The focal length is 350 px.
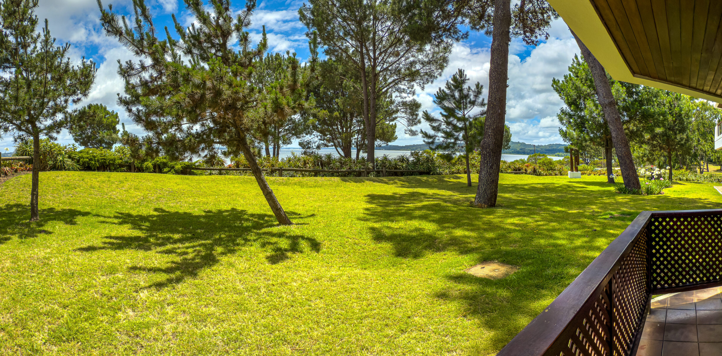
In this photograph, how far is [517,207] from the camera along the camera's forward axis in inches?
380

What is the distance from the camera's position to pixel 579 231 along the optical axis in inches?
249

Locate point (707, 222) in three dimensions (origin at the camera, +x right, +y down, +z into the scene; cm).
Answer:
(358, 46, 361)

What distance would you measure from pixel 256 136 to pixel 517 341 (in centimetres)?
687

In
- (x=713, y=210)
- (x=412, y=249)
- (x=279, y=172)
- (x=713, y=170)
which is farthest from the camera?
(x=713, y=170)

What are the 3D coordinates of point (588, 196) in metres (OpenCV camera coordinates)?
(7.78, 0.62, 11.94)

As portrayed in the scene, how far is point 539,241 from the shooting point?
19.1ft

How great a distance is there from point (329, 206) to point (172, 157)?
4.17 m

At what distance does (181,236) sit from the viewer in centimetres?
655

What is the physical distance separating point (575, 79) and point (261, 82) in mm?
18121

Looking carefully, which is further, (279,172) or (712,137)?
(712,137)

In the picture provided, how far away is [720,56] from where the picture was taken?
3.22 metres

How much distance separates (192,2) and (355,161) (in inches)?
473

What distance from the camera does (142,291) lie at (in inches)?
167

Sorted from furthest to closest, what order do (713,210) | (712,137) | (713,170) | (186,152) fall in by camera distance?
(713,170) > (712,137) > (186,152) > (713,210)

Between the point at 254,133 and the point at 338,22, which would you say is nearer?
the point at 254,133

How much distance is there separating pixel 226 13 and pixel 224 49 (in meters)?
0.71

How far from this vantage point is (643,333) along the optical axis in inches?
117

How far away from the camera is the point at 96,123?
7875 mm

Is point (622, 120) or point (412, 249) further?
point (622, 120)

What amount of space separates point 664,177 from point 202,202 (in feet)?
61.2

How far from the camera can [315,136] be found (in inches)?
1002

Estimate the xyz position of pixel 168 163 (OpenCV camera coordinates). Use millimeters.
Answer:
(-7635, -567, 13836)
